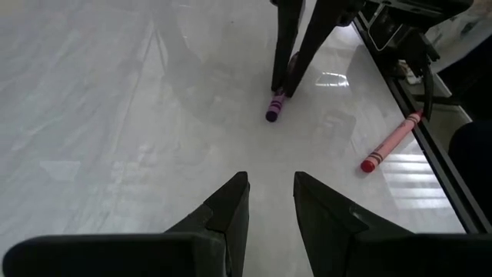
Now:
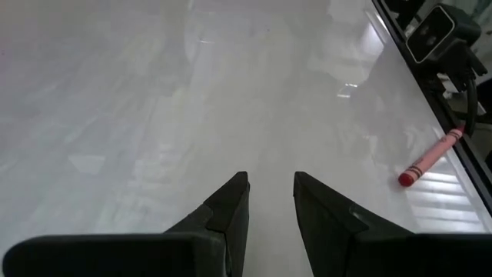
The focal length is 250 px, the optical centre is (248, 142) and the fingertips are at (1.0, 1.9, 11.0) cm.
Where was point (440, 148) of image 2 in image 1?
[399, 133]
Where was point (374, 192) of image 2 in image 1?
[340, 181]
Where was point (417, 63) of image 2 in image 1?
[378, 51]
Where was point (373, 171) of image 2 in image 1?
[339, 160]
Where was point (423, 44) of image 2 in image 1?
[383, 32]
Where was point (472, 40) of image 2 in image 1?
[427, 27]
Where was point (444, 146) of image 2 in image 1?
[403, 131]
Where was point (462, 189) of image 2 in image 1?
[419, 172]
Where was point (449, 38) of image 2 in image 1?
[405, 25]
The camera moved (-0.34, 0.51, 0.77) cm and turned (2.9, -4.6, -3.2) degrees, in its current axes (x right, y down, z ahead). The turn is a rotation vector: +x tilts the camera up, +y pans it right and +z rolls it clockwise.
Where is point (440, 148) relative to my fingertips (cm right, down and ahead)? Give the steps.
Same point in image 1: (399, 133)
Lens distortion: small
Without the rotation = (399, 133) rotated by (-2.9, 4.6, 3.2) degrees = (428, 155)
Disparity in x = 428 - 440 = -12 px
Pixels from centre = 428 - 248 = 180 px
Depth = (focal length · move right - pixels from centre · move ahead) / disparity = (250 · (-0.34) - 180 · 0.77) / (-12) = (-85 - 138.6) / (-12) = -223.6 / (-12) = 18.6 cm
Right of the camera ≈ 14.5 cm
Down from the camera ≈ 0.4 cm
Offset = (right, down, depth) - fingertips = (14.5, 0.4, 18.6) - (1.0, 1.9, 11.0) = (13.5, -1.5, 7.6) cm
Would closing now pinch that exact spot? no
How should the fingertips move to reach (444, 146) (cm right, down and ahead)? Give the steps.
Same point in image 1: (403, 131)
Lens distortion: small
Without the rotation = (403, 131) rotated by (-2.9, 4.6, 3.2) degrees = (432, 153)
Disparity in x = 432 - 444 = -12 px
Pixels from centre = 432 - 248 = 184 px
Depth = (focal length · move right - pixels from centre · move ahead) / disparity = (250 · (-0.34) - 184 · 0.77) / (-12) = (-85 - 141.68) / (-12) = -226.68 / (-12) = 18.9 cm
Right of the camera ≈ 15.1 cm
Down from the camera ≈ 0.3 cm
Offset = (right, down, depth) - fingertips = (15.1, 0.3, 18.9) - (1.0, 1.9, 11.0) = (14.1, -1.6, 7.9) cm
Would closing now pinch that exact spot? no
